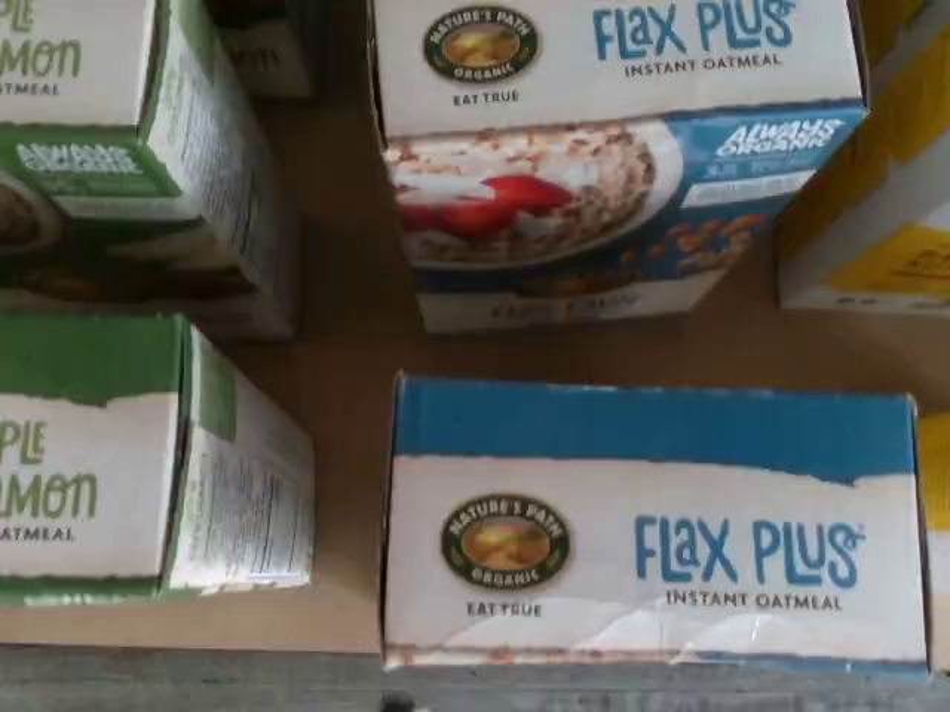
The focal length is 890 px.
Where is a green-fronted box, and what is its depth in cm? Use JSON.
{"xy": [156, 478], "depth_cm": 20.4}
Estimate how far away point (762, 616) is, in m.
0.199
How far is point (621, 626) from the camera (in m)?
0.198
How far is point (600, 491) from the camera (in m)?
0.205
